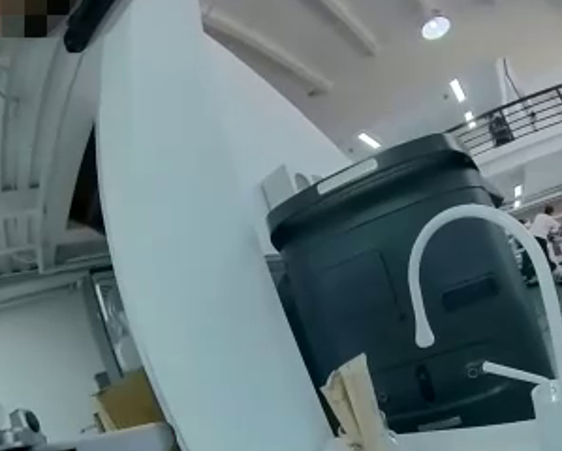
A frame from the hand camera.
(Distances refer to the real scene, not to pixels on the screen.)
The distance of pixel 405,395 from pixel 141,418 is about 131.7 cm.
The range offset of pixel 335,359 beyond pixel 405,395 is 10.1 cm.
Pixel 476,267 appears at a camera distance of 46.4 cm.
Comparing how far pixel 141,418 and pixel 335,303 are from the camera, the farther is pixel 141,418.
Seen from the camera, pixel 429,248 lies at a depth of 51.6 cm.
